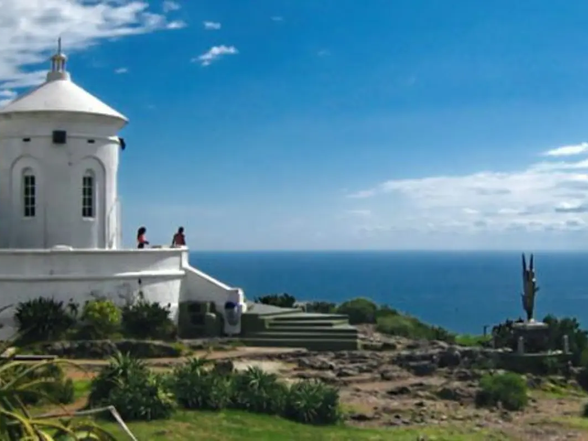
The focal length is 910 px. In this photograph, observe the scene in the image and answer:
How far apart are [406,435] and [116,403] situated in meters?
5.43

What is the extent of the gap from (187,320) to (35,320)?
15.3 feet

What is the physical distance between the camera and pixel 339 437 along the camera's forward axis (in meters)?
16.6

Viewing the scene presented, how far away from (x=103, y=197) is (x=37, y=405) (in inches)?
513

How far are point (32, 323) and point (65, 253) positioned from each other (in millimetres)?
2320

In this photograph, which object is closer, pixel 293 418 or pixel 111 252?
pixel 293 418

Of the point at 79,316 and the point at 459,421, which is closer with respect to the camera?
the point at 459,421

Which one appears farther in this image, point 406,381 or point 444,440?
point 406,381

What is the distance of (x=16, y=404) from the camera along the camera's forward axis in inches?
306

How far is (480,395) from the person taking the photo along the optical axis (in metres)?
21.3

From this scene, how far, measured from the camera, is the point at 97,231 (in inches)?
1129

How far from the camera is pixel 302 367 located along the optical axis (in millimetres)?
23327

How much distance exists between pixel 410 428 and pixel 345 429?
1578mm

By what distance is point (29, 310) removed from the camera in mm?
24417

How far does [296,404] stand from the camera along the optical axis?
1764 centimetres

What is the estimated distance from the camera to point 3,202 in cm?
2846

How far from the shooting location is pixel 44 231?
91.6ft

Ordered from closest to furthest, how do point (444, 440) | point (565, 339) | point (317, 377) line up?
point (444, 440)
point (317, 377)
point (565, 339)

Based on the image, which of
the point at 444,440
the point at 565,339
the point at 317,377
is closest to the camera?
the point at 444,440

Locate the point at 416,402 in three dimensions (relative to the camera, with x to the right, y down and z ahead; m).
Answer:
(2.76, 4.12, 20.59)

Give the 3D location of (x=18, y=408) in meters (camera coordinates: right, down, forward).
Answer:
(-2.37, 1.61, 7.87)

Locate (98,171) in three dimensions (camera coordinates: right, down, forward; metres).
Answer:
(-6.12, -1.54, 28.62)

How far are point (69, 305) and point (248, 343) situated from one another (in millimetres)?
5059
